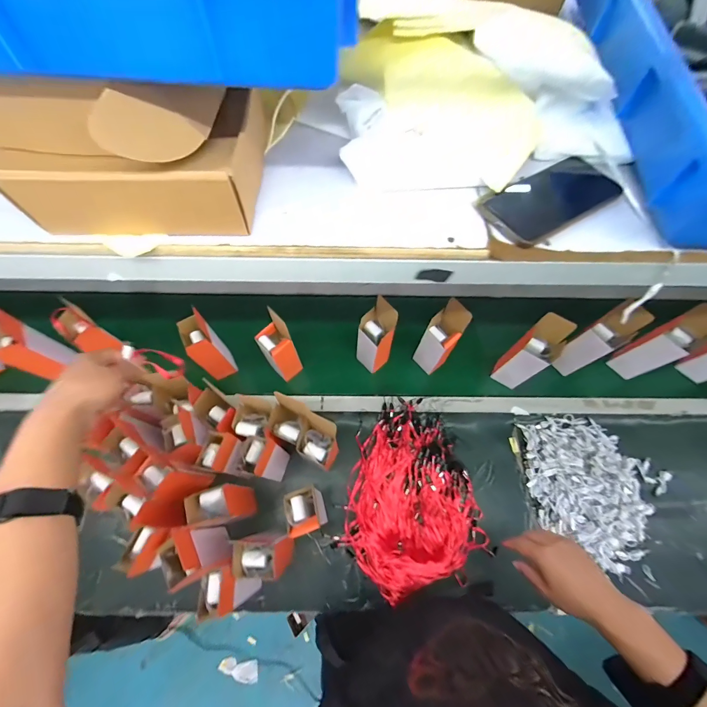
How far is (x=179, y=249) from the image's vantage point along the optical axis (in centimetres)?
34.2

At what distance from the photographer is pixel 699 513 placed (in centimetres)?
70.8

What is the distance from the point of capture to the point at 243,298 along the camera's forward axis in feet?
3.173

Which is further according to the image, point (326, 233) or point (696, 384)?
point (696, 384)

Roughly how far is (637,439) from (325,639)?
794mm

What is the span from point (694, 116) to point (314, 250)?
35.7 centimetres

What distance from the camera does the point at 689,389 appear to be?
0.839m

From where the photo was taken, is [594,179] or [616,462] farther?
[616,462]

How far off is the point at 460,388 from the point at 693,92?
68.8 centimetres

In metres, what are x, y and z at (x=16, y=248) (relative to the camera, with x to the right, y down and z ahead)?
(-0.345, -0.108, 0.336)

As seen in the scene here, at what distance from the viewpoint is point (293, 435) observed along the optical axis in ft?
2.051

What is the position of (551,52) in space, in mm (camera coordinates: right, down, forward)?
(224, -340, 372)

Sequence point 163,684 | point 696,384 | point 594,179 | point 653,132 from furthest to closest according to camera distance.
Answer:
1. point 163,684
2. point 696,384
3. point 594,179
4. point 653,132

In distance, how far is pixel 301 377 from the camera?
0.969 m

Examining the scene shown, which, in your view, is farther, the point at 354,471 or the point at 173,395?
the point at 354,471

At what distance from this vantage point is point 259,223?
34.8cm

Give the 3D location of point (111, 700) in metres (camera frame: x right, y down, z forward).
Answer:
(-0.810, 1.158, 1.097)

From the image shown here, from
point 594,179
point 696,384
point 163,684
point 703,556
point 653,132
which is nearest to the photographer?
point 653,132

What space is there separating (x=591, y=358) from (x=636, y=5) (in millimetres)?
618

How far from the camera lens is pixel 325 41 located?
0.695ft

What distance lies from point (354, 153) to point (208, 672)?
166.5cm

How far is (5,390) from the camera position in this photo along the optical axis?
852mm

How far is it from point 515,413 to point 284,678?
1.259m
